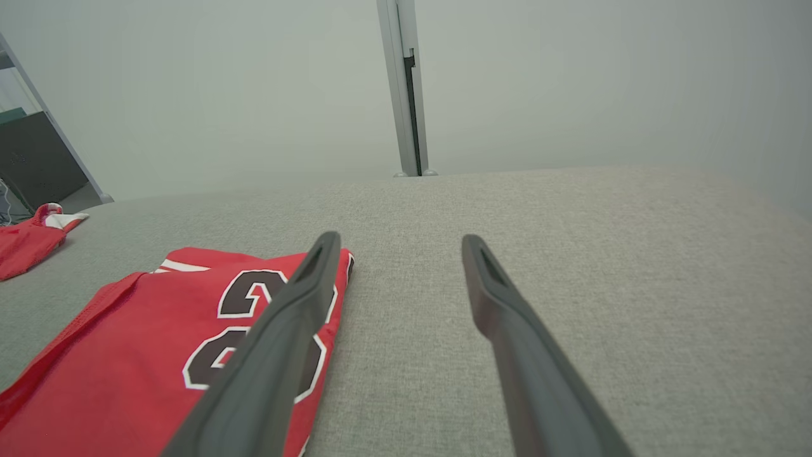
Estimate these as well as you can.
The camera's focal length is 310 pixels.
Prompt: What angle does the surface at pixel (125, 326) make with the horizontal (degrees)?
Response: 5

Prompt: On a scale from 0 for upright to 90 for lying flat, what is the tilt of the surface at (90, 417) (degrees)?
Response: 69

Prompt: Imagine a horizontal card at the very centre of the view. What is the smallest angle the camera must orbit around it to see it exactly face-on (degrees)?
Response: 55

